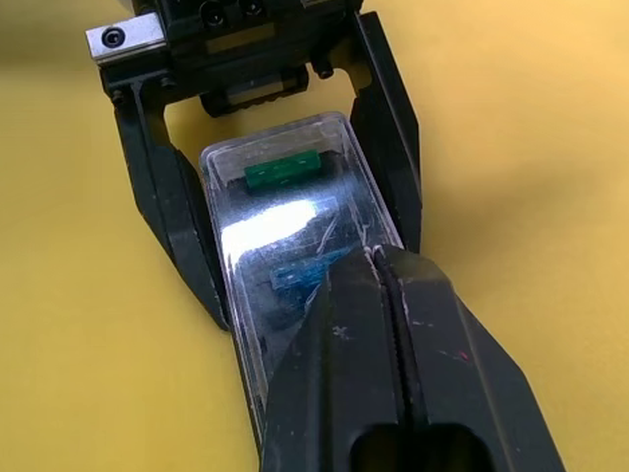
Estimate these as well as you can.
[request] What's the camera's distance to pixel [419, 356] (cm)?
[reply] Around 6.3 cm
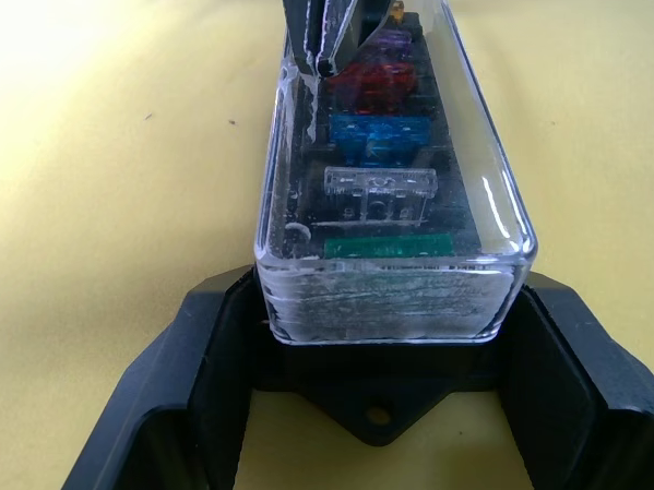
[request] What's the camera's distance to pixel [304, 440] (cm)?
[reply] Around 8.6 cm
